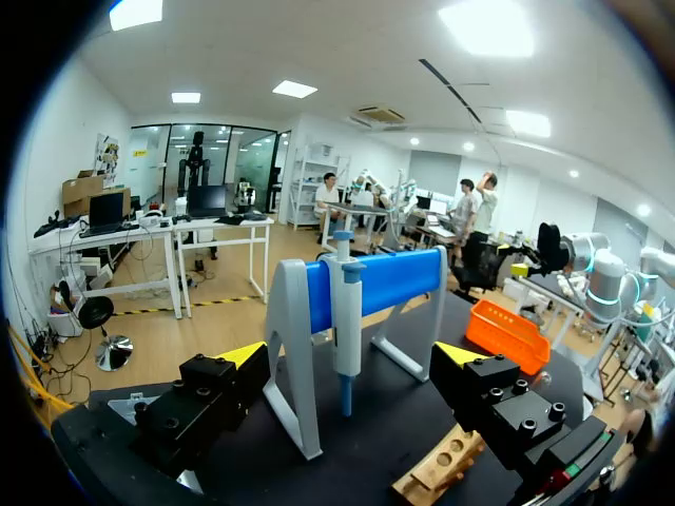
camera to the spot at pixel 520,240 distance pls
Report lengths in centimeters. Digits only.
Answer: 305.0
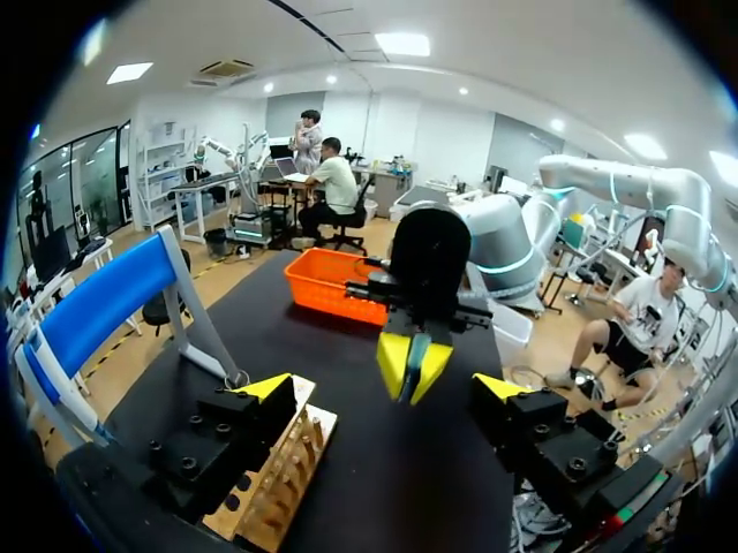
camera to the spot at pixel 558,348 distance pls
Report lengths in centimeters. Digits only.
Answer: 170.2
